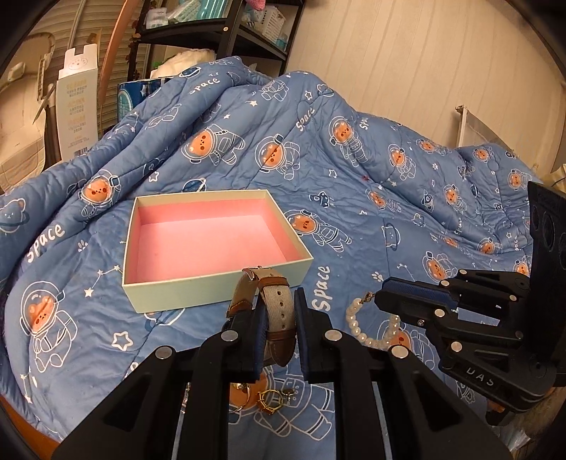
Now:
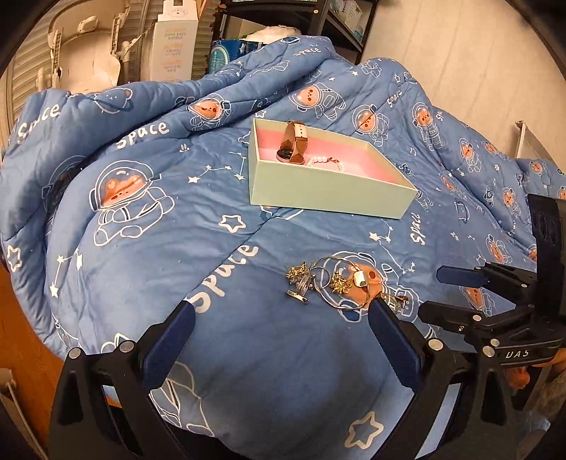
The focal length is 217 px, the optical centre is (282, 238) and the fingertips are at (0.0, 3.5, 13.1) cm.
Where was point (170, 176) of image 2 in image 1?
[71, 292]
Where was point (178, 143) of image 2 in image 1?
[75, 241]
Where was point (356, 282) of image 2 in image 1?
[235, 386]
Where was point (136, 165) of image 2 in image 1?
[44, 285]
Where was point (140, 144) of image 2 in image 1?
[44, 254]
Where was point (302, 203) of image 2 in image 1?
[182, 303]
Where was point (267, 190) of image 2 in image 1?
[143, 302]
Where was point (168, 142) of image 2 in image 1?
[67, 244]
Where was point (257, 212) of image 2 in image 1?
[142, 322]
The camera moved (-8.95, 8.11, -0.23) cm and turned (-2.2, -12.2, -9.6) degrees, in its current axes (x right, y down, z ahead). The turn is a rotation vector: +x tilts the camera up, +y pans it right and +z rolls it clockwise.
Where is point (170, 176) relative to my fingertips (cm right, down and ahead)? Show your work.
In image 1: (71, 292)
Lens distortion: too large to triangulate
Depth by eye ≈ 20.0 cm
Right of the camera ≈ -11.8 cm
Down from the camera ≈ -6.5 cm
Offset = (right, down, depth) − fingertips = (-11.8, -6.5, 20.0) − (0.0, 3.5, 13.1) = (-11.8, -10.0, 6.9) cm
Would closing now pinch that exact spot? no
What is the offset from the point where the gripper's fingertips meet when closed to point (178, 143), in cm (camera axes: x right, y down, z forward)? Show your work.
In image 1: (75, 241)
Lens distortion: too large to triangulate
Depth by eye ≈ 24.7 cm
Right of the camera ≈ -14.0 cm
Down from the camera ≈ -12.7 cm
Offset = (right, down, depth) − fingertips = (-14.0, -12.7, 24.7) − (0.0, 3.5, 13.1) = (-14.0, -16.2, 11.6) cm
Would closing now pinch that exact spot? no
